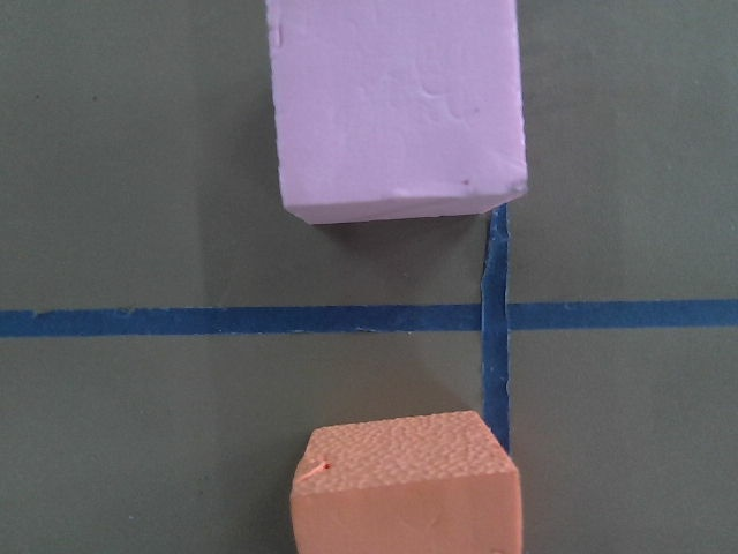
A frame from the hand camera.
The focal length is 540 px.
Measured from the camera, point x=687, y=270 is 0.19 metres away.
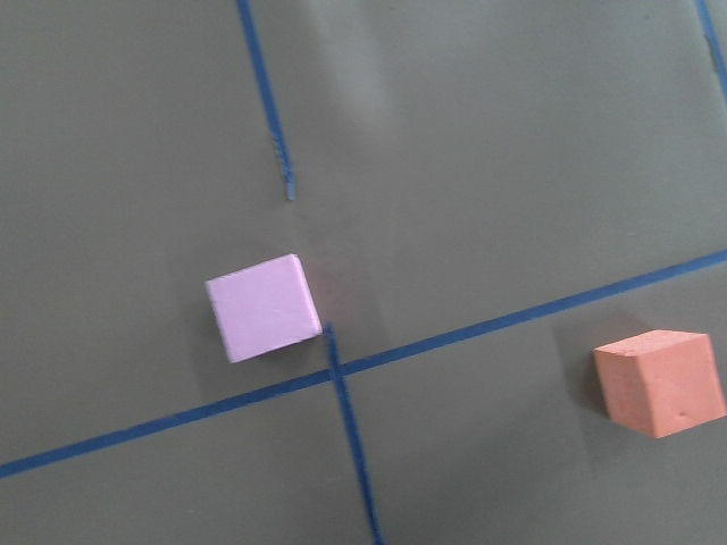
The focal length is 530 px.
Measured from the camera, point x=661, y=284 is 0.45 metres away.
